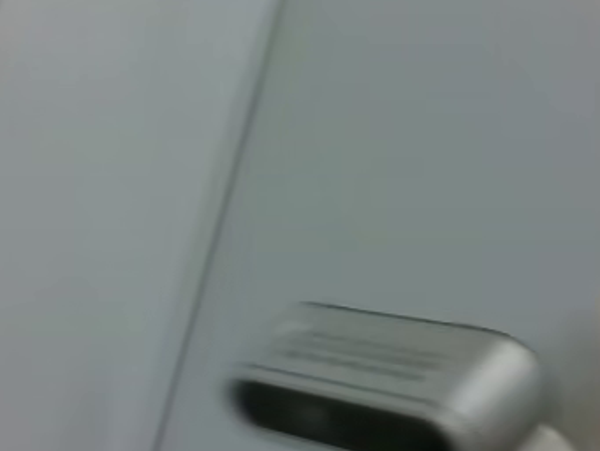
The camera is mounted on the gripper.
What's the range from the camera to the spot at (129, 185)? From the lens, the spot at (129, 185) is about 34.6 in away.
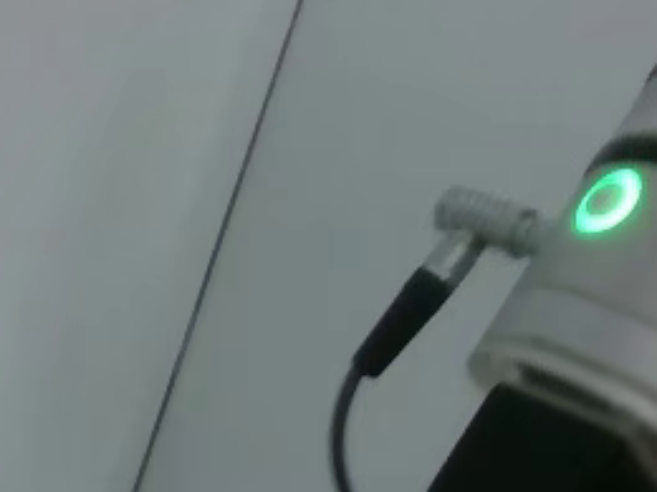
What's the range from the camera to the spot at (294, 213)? From the lens, the spot at (294, 213) is about 38.0 in away.
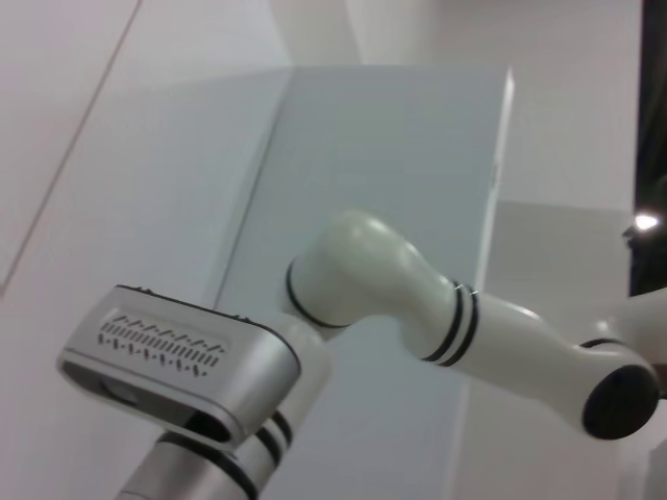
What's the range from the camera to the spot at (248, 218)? From the lens, the spot at (248, 218) is about 40.5 in away.
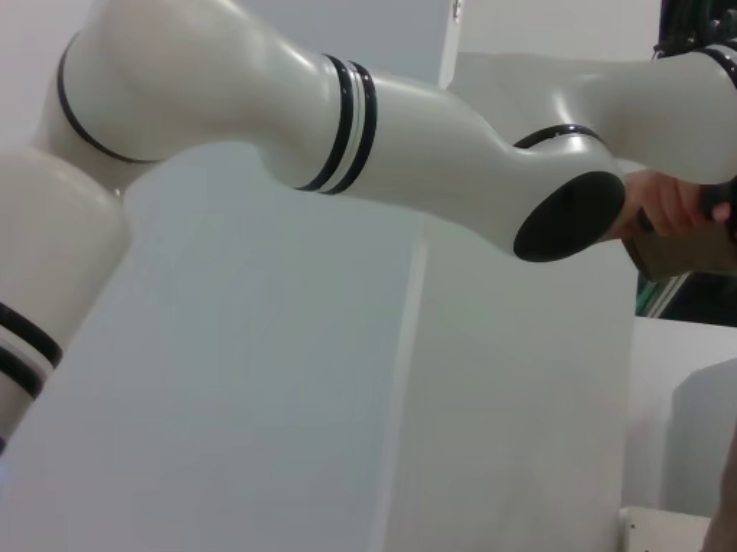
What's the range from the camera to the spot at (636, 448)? From the lens, the spot at (636, 448) is about 136.4 in away.
